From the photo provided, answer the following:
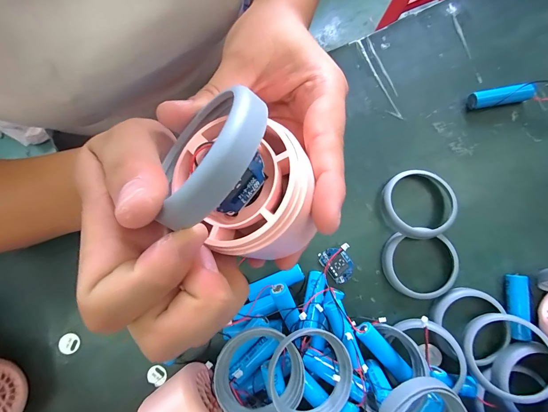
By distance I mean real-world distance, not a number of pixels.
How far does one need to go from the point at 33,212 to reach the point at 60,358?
0.13 metres

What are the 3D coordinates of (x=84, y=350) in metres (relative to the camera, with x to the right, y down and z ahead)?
(-0.165, 0.125, 0.252)

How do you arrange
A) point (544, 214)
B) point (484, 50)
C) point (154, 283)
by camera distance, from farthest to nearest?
point (484, 50) → point (544, 214) → point (154, 283)

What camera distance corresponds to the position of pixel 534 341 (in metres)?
0.22

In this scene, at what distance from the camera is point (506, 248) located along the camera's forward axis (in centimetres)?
24.4

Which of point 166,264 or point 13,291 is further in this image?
point 13,291

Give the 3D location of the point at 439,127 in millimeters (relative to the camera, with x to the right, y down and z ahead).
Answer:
(148, -70, 260)

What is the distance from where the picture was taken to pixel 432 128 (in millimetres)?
261

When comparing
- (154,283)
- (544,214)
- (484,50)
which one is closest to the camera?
(154,283)

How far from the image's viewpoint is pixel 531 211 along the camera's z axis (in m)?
0.24

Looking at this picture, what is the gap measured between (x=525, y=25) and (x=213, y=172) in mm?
350

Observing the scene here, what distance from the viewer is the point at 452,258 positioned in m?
0.24

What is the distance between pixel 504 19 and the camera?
27.6 cm

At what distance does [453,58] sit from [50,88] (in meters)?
0.32

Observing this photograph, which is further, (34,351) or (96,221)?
(34,351)

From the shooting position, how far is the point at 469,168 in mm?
253

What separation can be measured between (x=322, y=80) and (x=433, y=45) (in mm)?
202

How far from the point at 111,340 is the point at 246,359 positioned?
12.4 centimetres

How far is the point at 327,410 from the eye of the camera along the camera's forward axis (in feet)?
0.64

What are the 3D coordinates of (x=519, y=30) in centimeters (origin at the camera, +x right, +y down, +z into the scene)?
(22.9, -16.3, 27.1)

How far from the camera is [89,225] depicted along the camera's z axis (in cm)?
10.1

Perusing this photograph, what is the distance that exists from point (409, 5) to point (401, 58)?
619 millimetres

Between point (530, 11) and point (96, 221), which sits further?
point (530, 11)
